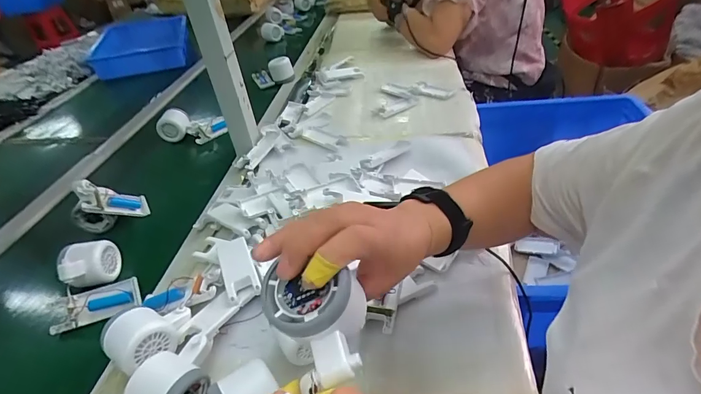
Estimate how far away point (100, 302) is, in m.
0.48
